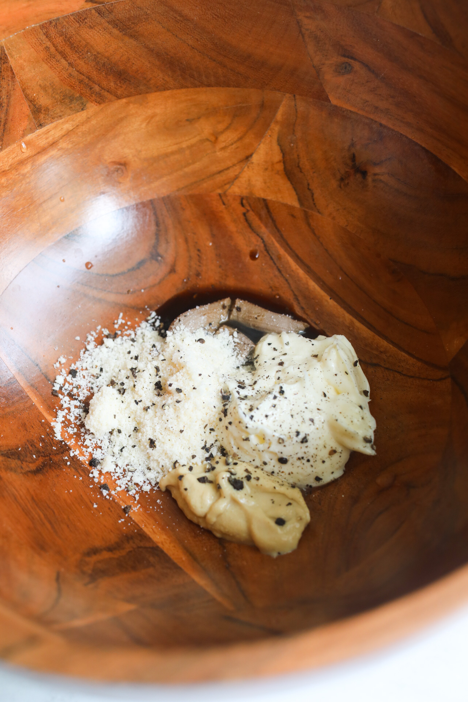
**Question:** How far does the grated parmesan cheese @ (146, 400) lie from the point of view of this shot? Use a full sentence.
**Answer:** The grated parmesan cheese @ (146, 400) lies at roughly 0.250 metres from the camera.

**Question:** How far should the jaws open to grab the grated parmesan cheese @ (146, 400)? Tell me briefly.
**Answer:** The grated parmesan cheese @ (146, 400) measures 0.082 metres across.

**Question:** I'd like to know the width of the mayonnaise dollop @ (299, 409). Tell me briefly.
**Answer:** The mayonnaise dollop @ (299, 409) has a width of 0.062 metres.

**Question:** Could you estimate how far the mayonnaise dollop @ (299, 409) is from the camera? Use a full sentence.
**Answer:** The distance between the camera and the mayonnaise dollop @ (299, 409) comes out to 0.234 metres.

